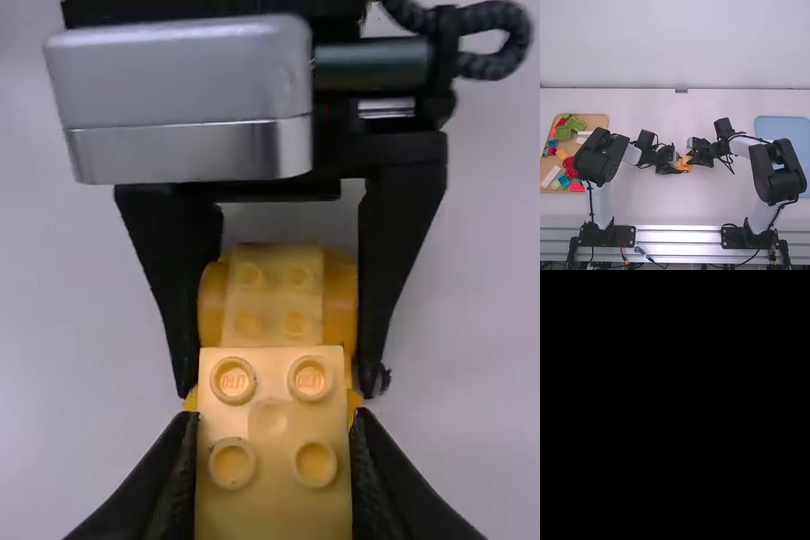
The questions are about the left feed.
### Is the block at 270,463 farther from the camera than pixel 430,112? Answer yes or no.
no

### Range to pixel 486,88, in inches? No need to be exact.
approximately 9 in

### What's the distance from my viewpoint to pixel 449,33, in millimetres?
approximately 113 mm

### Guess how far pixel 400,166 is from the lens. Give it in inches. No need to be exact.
approximately 5 in

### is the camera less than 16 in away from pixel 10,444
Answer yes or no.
yes

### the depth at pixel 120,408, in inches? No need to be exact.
approximately 7 in

